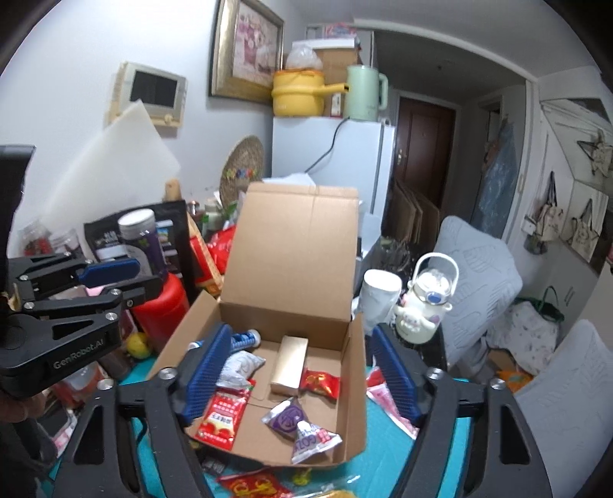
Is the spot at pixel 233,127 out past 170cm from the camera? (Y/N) N.
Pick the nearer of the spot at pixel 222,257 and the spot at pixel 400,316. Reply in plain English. Pretty sure it's the spot at pixel 400,316.
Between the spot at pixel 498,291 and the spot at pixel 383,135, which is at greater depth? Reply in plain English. The spot at pixel 383,135 is further away.
